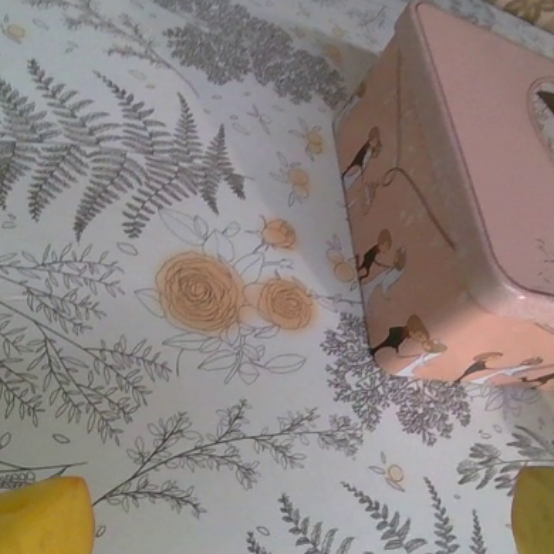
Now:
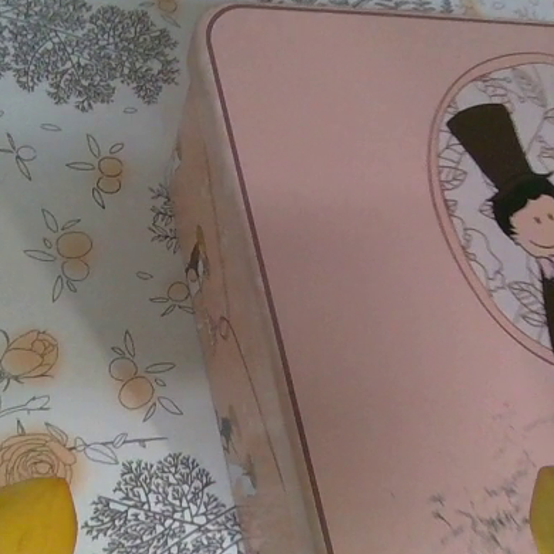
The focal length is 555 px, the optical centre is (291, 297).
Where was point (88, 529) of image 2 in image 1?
[324, 347]
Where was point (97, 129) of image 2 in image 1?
[304, 115]
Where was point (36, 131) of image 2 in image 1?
[269, 108]
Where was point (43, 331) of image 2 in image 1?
[285, 221]
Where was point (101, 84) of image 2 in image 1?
[303, 91]
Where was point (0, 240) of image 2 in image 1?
[255, 164]
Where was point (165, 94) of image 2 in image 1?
[341, 106]
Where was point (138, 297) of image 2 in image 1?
[339, 216]
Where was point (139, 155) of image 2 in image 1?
[330, 136]
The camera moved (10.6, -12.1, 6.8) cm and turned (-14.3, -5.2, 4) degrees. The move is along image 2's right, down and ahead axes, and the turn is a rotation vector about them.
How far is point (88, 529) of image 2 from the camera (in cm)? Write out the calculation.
Same point in image 1: (324, 347)
Lens distortion: small
Corrected for the turn = (324, 347) rotated by (14.3, 5.2, -4) degrees = (374, 203)
Disparity in y = 203 - 529 = -326 px
Pixels from centre = 203 - 297 = -94 px
Depth = (focal length * move down - pixels from centre * move ahead) / disparity = (555 * (-12.1) - (-94) * 6.8) / (-326) = (-6715.5 - (-639.2)) / (-326) = -6076.3 / (-326) = 18.6 cm
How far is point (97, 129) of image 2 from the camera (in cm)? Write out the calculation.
Same point in image 1: (304, 115)
Lens distortion: small
Corrected for the turn = (304, 115) rotated by (14.3, 5.2, -4) degrees = (340, -60)
Disparity in x = 340 - 97 = 243 px
Pixels from centre = 340 - 291 = 49 px
Depth = (focal length * move right - pixels from centre * move ahead) / disparity = (555 * 10.6 - 49 * 6.8) / 243 = (5883 - 333.2) / 243 = 5549.8 / 243 = 22.8 cm
